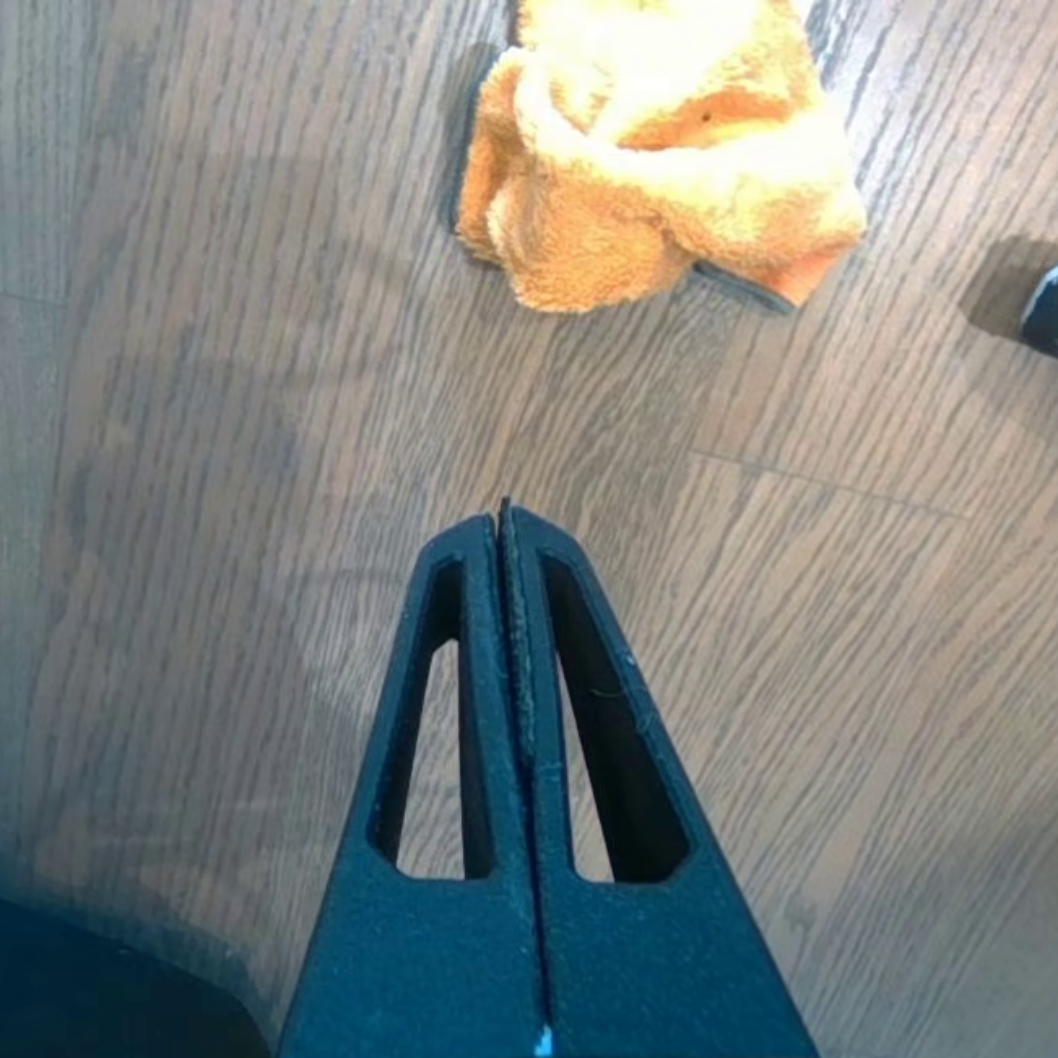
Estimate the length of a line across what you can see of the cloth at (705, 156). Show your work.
True size ≈ 12.6 cm
Opposite edges: (467, 156), (850, 156)
Size in pixels = 850 - 467 = 383 px
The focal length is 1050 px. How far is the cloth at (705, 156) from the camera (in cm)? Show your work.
Depth = focal length * true size / size in pixels = 1050 * 12.6 / 383 = 34.5 cm
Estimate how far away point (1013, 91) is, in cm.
36.1
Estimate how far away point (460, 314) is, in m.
0.41
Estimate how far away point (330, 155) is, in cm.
38.3
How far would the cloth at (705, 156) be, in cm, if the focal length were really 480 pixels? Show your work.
Depth = focal length * true size / size in pixels = 480 * 12.6 / 383 = 15.8 cm
